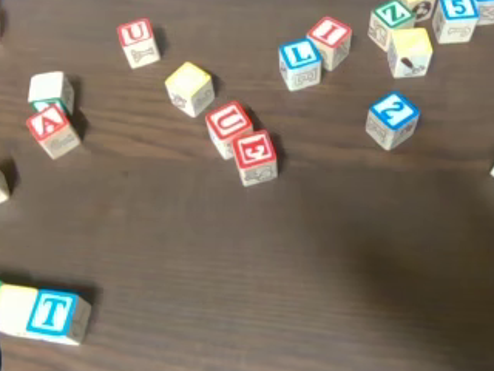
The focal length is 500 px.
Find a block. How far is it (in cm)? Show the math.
Location: (394, 113)
Edge pixels: (373, 139), (409, 103)
Size in the image = sqrt((409 - 373)^2 + (139 - 103)^2) = 51 px
Physical size ≈ 4.1 cm
Depth = focal length * physical size / size in the image = 500 * 4.1 / 51 = 40.2 cm
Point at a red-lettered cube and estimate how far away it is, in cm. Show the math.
Location: (229, 122)
Edge pixels: (212, 141), (248, 117)
Size in the image = sqrt((248 - 212)^2 + (141 - 117)^2) = 43 px
Physical size ≈ 3.6 cm
Depth = focal length * physical size / size in the image = 500 * 3.6 / 43 = 41.9 cm
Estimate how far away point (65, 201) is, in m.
0.43
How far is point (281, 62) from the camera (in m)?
0.45
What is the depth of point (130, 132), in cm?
45.5
